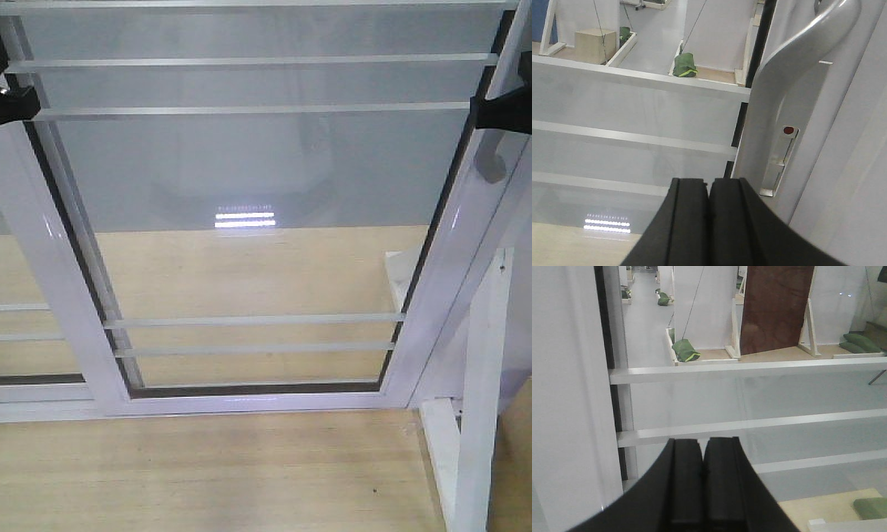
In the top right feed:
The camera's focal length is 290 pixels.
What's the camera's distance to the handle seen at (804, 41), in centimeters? 18.6 centimeters
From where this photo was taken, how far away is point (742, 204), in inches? 3.9 inches
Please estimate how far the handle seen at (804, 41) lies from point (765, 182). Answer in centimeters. 16.0 centimeters
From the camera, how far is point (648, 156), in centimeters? 30.2 centimeters
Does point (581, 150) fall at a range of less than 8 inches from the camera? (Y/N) N
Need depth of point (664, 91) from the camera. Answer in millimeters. 272 millimeters
